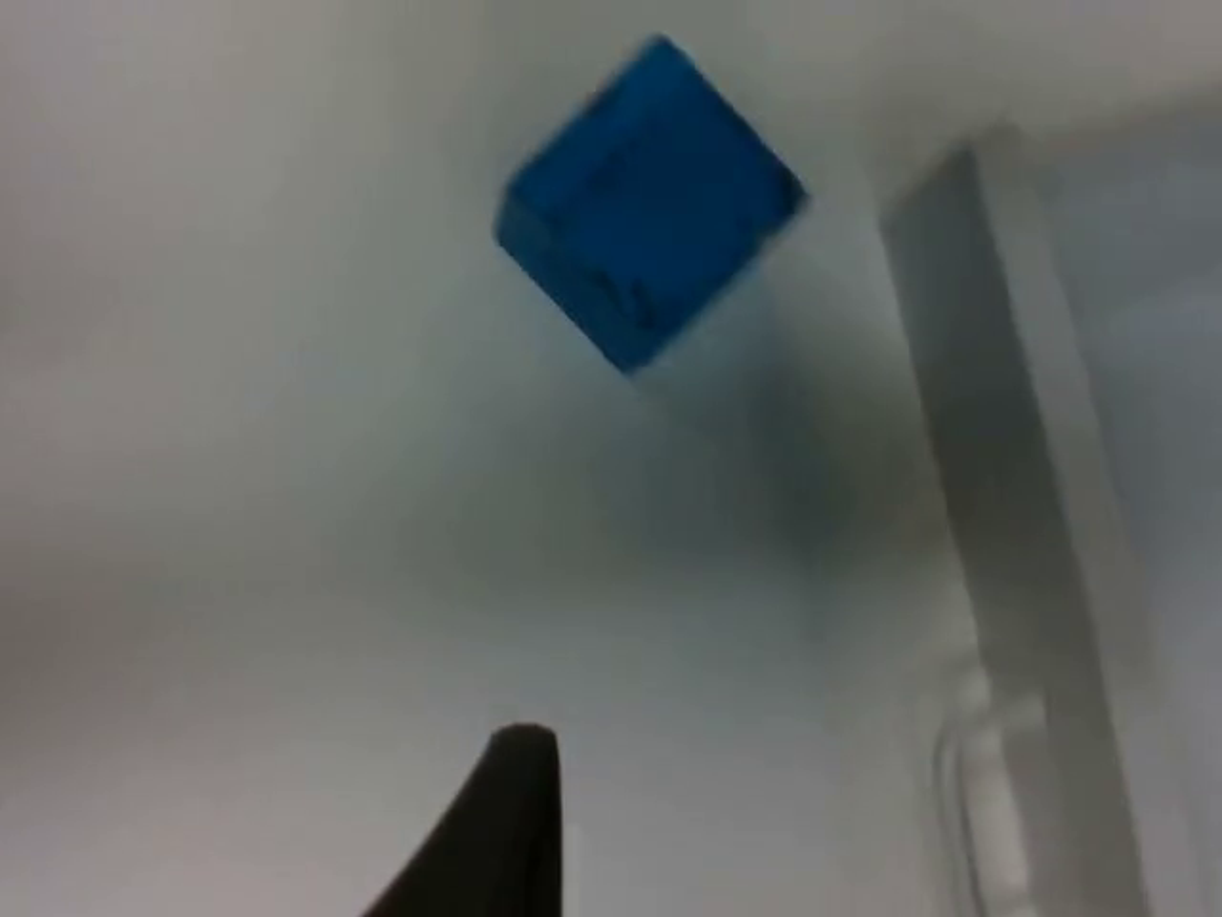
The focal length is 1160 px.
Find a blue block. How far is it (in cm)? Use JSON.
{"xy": [655, 195], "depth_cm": 25.5}
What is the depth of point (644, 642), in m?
0.304
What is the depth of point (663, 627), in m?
0.305
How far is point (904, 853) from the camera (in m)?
0.314
